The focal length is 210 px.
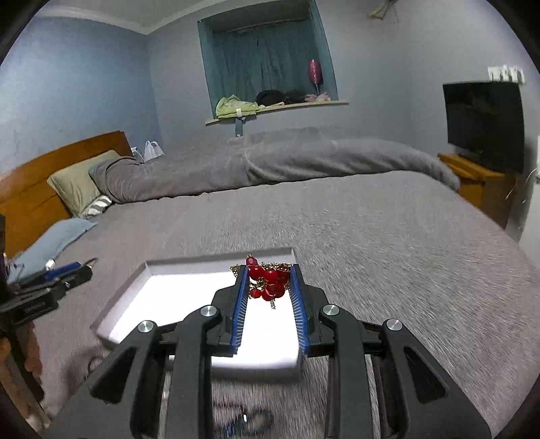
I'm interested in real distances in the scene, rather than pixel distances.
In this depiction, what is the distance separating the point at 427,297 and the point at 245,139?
127.7cm

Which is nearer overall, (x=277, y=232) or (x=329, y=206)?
(x=277, y=232)

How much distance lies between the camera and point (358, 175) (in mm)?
662

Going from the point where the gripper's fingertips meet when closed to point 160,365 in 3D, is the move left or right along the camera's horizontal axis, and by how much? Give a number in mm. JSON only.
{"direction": "left", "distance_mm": 39}

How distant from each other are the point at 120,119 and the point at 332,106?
224.8 cm

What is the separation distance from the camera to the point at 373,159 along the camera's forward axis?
25.10 inches

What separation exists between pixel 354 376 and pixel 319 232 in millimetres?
365

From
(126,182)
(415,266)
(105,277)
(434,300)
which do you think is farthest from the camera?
(126,182)

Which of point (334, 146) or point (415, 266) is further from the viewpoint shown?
point (334, 146)

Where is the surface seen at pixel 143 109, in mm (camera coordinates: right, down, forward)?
(-1456, -1317, 1873)

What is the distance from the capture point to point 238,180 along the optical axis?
0.781m

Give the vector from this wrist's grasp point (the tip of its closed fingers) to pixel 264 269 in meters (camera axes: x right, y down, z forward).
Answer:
(-0.003, -0.004, 0.009)

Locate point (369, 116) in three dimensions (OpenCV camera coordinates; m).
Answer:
(1.128, -1.165, 1.896)

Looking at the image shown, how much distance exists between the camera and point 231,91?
234.5 cm

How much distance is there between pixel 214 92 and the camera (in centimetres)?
205.6

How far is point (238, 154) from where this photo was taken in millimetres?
844

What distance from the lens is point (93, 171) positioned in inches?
39.37

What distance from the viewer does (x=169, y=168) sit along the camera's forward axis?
1.019m

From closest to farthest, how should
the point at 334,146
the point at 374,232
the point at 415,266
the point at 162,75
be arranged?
the point at 415,266 < the point at 374,232 < the point at 334,146 < the point at 162,75

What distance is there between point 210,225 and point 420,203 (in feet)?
1.769

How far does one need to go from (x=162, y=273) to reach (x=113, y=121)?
2.039m

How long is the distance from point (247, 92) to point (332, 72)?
1208mm

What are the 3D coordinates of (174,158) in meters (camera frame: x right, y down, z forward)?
(-0.602, -0.409, 1.217)

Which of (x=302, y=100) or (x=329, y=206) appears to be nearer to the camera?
(x=329, y=206)

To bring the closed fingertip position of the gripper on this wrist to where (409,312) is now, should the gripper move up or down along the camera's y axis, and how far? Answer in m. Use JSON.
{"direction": "down", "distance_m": 0.069}

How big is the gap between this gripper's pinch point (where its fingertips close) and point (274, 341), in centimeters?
12.4

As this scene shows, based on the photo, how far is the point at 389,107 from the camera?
70.60 inches
